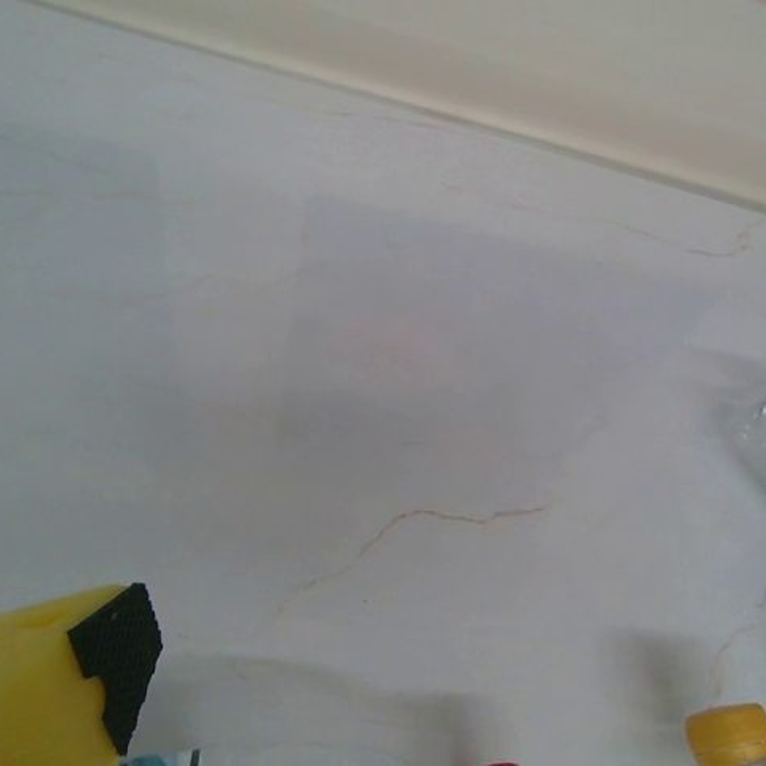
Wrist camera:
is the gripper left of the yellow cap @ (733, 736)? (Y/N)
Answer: Y
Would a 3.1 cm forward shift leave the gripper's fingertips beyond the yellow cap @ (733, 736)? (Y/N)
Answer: N
